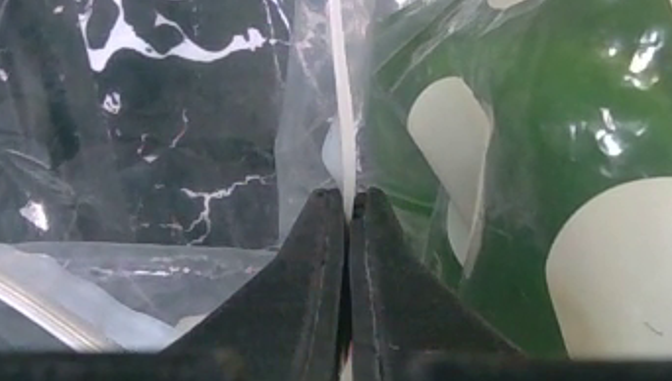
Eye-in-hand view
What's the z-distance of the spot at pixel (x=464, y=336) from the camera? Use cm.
9 cm

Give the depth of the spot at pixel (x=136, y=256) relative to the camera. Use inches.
11 in

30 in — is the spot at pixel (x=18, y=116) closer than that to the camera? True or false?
true

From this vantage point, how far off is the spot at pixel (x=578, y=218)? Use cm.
10 cm

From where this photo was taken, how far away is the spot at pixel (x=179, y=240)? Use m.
0.26 m

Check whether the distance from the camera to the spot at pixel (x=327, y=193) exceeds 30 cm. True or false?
false

